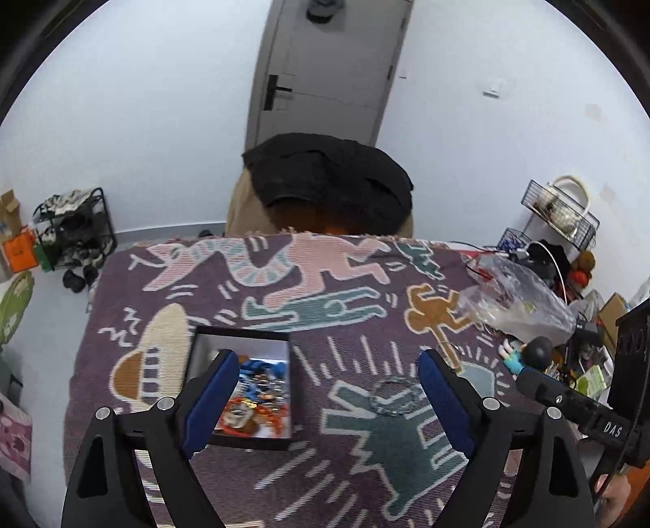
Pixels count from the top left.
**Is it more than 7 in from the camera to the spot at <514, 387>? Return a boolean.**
True

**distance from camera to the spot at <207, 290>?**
It's about 13.8 in away.

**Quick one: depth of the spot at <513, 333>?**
The spot at <513, 333> sits about 13.4 in away.

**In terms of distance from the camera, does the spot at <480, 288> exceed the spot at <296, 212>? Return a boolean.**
False

